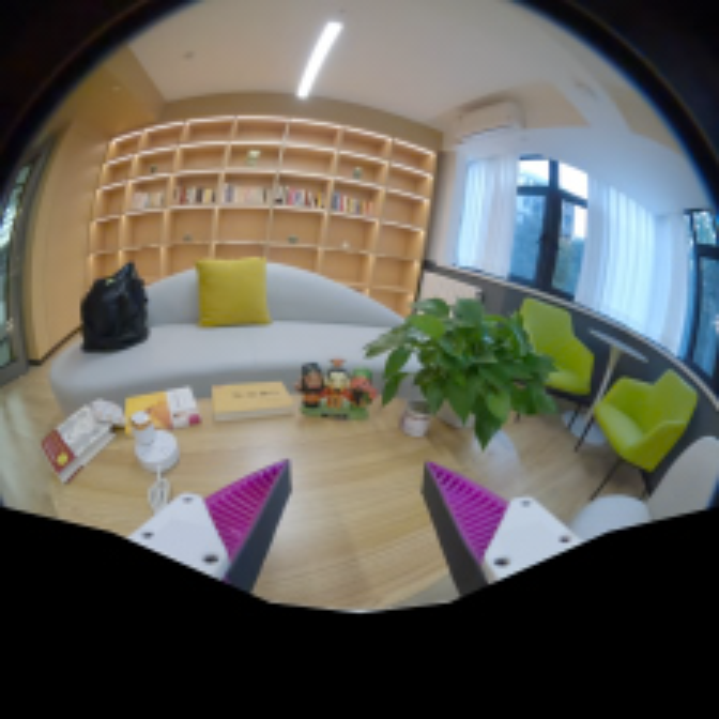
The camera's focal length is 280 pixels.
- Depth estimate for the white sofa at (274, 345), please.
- approx. 119.4 cm
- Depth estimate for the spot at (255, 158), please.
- approx. 208.0 cm
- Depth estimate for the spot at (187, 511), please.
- approx. 8.0 cm
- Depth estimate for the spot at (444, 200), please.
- approx. 279.0 cm
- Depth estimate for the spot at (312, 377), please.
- approx. 66.3 cm
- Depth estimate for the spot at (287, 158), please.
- approx. 225.1 cm
